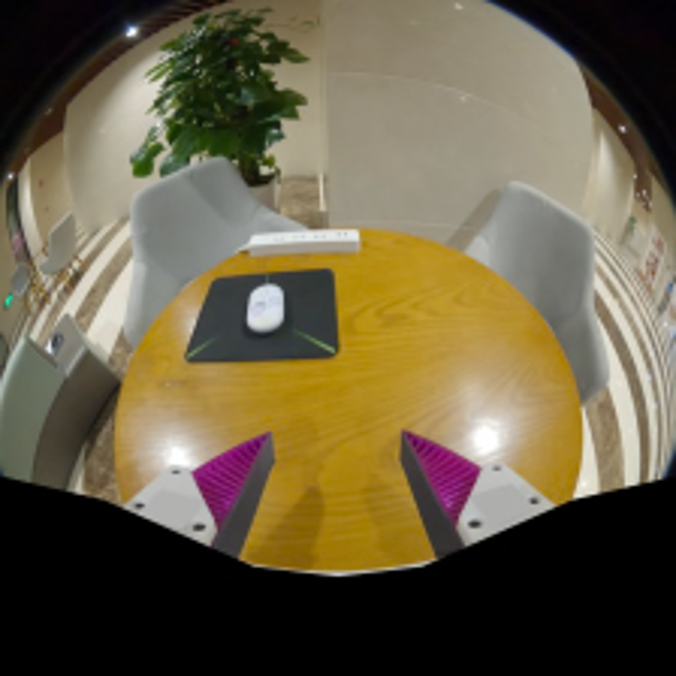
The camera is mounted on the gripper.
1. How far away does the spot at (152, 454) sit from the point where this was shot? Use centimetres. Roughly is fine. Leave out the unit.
27
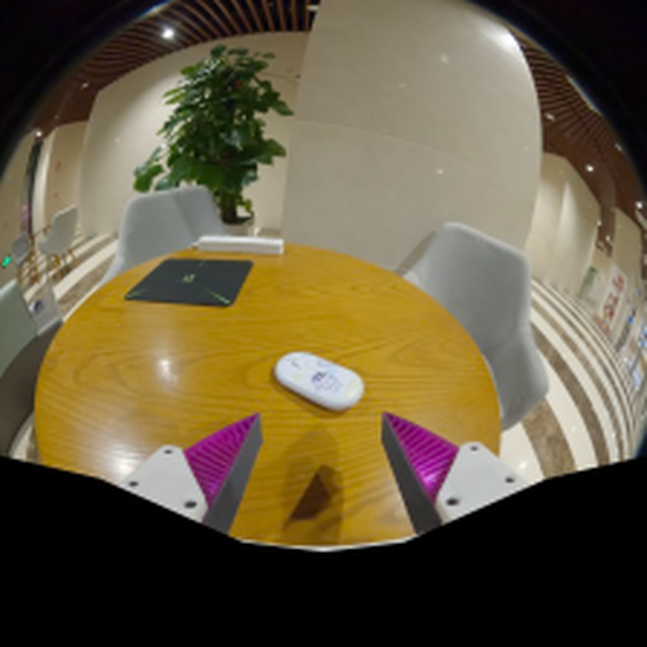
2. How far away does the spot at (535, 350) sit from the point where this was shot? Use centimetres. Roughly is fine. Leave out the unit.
66
